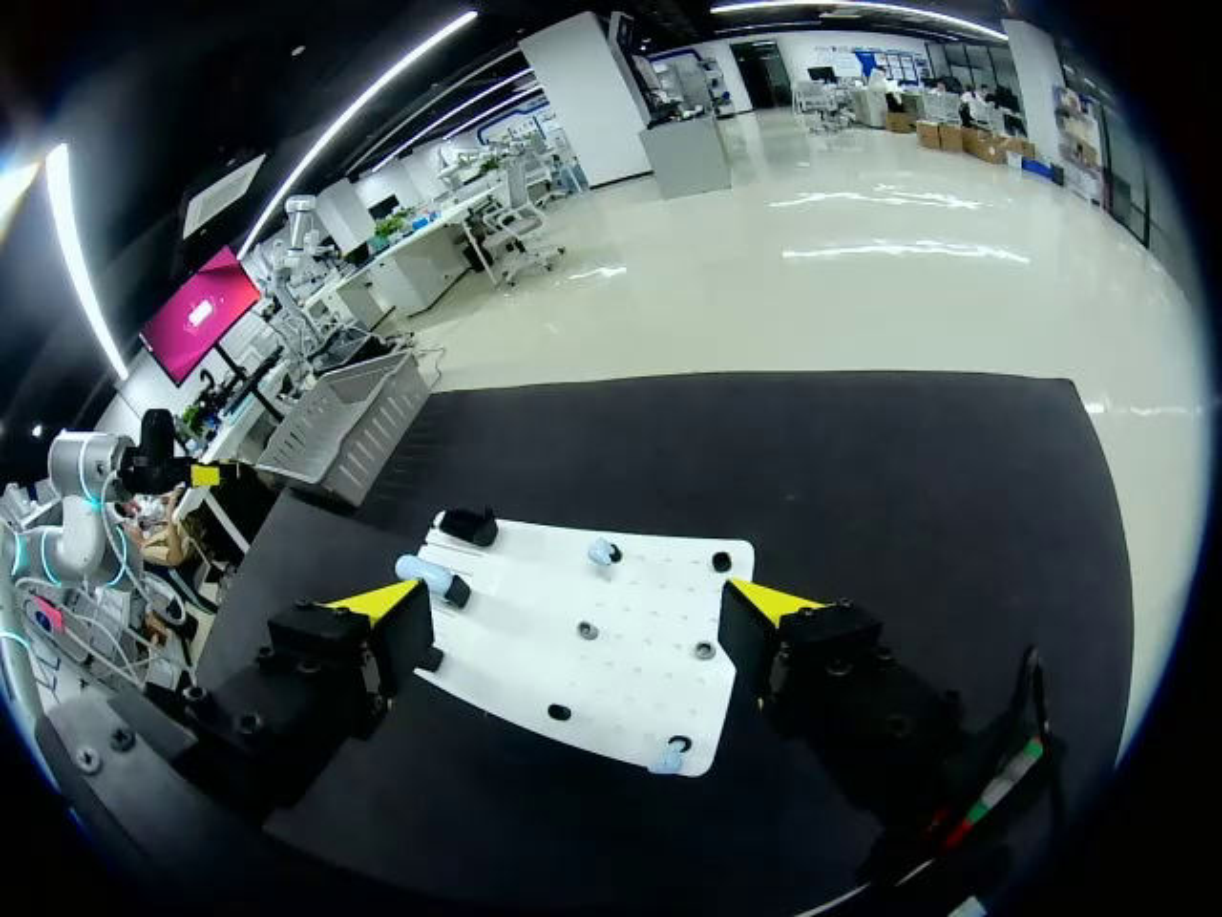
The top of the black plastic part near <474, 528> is 0.033 meters above the table.
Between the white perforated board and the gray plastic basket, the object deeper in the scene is the gray plastic basket.
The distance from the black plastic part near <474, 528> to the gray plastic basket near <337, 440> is 0.503 meters.
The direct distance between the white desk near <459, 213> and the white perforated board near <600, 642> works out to 3.594 meters.
